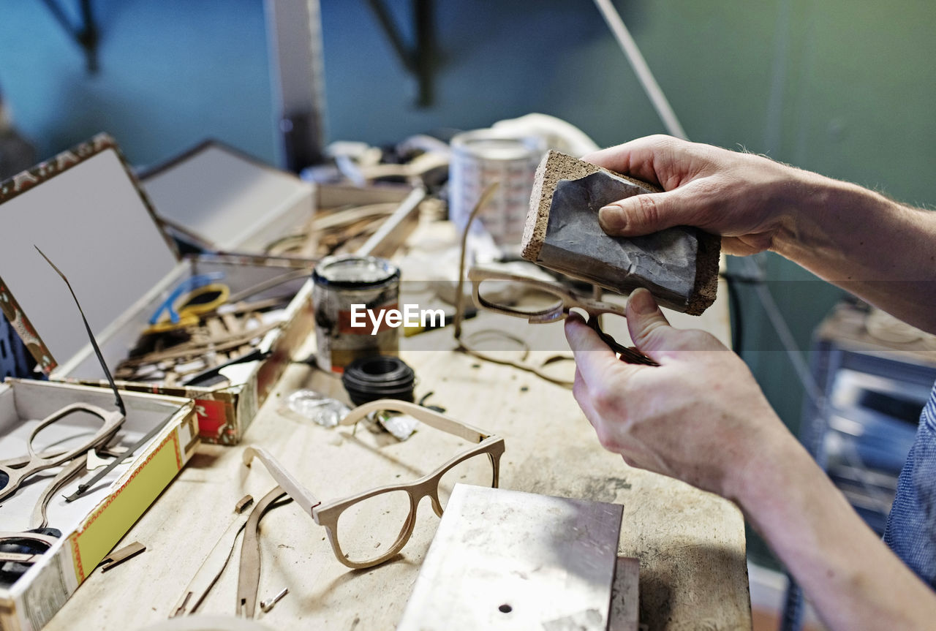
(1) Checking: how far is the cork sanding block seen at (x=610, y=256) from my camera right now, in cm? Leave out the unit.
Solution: 62.0
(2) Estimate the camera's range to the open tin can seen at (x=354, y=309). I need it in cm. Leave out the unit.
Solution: 76.1
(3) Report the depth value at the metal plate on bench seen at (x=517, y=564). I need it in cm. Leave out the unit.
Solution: 53.5
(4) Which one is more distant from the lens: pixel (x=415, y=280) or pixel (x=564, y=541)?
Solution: pixel (x=415, y=280)
